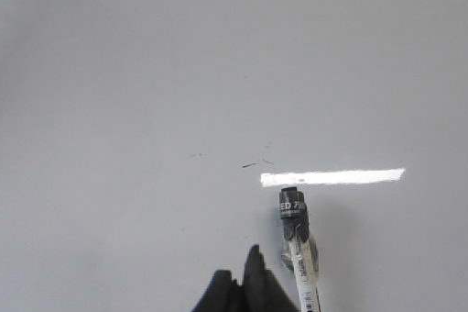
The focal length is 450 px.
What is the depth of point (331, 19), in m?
0.376
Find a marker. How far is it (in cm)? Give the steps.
Position in the image: (302, 255)
Edges: (284, 262), (316, 259)
Apparent span = √((316 - 284)² + (262 - 259)²) = 32 px
Physical span ≈ 2.5 cm
Depth = focal length × physical span / apparent span = 450 × 2.5 / 32 = 35.2 cm
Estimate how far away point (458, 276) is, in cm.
37.1
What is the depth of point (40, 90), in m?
0.370
